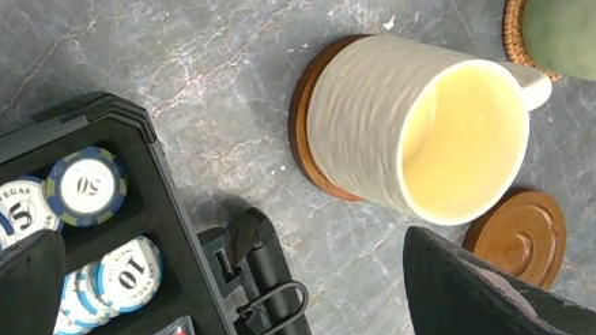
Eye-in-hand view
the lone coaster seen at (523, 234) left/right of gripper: Right.
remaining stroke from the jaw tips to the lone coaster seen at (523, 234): 17.7 centimeters.
